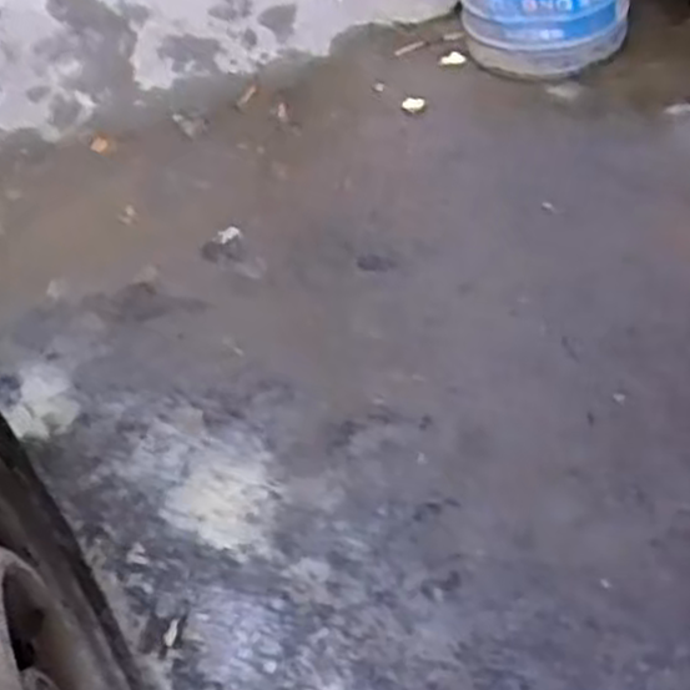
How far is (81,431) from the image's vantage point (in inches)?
46.20

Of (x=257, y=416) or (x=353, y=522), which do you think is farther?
(x=257, y=416)

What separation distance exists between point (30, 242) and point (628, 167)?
0.881 m

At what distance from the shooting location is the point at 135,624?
0.963m

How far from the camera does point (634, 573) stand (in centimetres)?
88.8

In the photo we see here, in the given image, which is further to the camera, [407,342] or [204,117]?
[204,117]

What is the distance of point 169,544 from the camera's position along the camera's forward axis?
40.32 inches

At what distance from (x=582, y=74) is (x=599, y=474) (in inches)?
31.35

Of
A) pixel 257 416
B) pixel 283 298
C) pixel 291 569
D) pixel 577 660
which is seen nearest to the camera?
pixel 577 660

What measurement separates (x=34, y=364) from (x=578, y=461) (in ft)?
2.238

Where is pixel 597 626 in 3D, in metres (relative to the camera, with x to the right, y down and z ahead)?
(0.229, 0.255, 0.860)

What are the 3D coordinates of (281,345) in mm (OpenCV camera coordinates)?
(-72, 0, 1199)

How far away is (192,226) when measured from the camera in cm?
146.9

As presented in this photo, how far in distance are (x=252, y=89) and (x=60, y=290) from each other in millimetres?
494

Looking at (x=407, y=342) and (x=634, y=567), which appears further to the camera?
(x=407, y=342)

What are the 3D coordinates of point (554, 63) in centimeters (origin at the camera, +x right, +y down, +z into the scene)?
(33.6, -44.7, 152.1)

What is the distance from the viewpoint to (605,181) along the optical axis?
4.360 ft

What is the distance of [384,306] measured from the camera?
1.229 m

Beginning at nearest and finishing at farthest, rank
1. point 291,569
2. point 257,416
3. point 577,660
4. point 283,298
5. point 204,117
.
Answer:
point 577,660 → point 291,569 → point 257,416 → point 283,298 → point 204,117

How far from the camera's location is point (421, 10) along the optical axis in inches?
68.27

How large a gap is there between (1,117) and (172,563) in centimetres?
99.3

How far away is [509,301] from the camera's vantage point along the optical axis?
1.181m

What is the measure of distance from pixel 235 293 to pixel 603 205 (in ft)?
1.655
